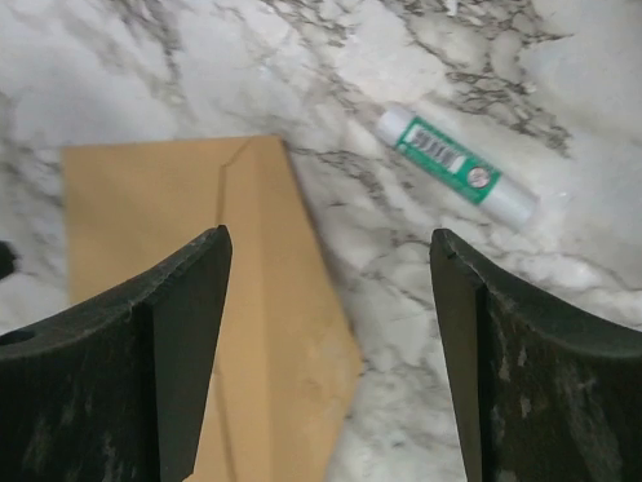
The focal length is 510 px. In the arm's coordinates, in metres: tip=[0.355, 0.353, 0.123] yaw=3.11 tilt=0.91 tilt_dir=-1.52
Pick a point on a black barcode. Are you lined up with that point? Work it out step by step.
Black barcode: at (430, 145)
Spot straight below the gripper: (361, 222)
Error right in the image ≈ 0.034 m
Error up in the image ≈ 0.035 m
Image right, in the arm's axes = (cos(yaw), sin(yaw)) = (cos(3.11), sin(3.11)) = (-1.000, 0.032)
Image up, in the arm's axes = (-sin(yaw), cos(yaw)) = (-0.032, -1.000)
Move = error right × image right + error up × image up = 0.034 × (-1.000, 0.032) + 0.035 × (-0.032, -1.000) = (-0.035, -0.034) m
New position = tip + move = (0.355, 0.353) + (-0.035, -0.034) = (0.320, 0.319) m
Distance to move = √((-0.035)² + (-0.034)²) = 0.049 m
Lined up (within 0.02 m)? 0.049 ≥ 0.02, so no
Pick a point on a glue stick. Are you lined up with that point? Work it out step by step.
Glue stick: at (463, 171)
Spot straight below the gripper: (361, 222)
Error right in the image ≈ 0.048 m
Error up in the image ≈ 0.024 m
Image right, in the arm's axes = (cos(yaw), sin(yaw)) = (cos(3.11), sin(3.11)) = (-1.000, 0.032)
Image up, in the arm's axes = (-sin(yaw), cos(yaw)) = (-0.032, -1.000)
Move = error right × image right + error up × image up = 0.048 × (-1.000, 0.032) + 0.024 × (-0.032, -1.000) = (-0.049, -0.022) m
New position = tip + move = (0.355, 0.353) + (-0.049, -0.022) = (0.306, 0.331) m
Distance to move = √((-0.049)² + (-0.022)²) = 0.054 m
Lined up (within 0.02 m)? 0.054 ≥ 0.02, so no
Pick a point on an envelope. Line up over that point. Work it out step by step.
Envelope: at (138, 198)
Spot straight below the gripper: (361, 222)
Error right in the image ≈ -0.120 m
Error up in the image ≈ 0.014 m
Image right, in the arm's axes = (cos(yaw), sin(yaw)) = (cos(3.11), sin(3.11)) = (-1.000, 0.032)
Image up, in the arm's axes = (-sin(yaw), cos(yaw)) = (-0.032, -1.000)
Move = error right × image right + error up × image up = -0.120 × (-1.000, 0.032) + 0.014 × (-0.032, -1.000) = (0.120, -0.018) m
New position = tip + move = (0.355, 0.353) + (0.120, -0.018) = (0.475, 0.335) m
Distance to move = √(0.120² + (-0.018)²) = 0.121 m
Lined up before the move (within 0.02 m)? 0.121 ≥ 0.02, so no
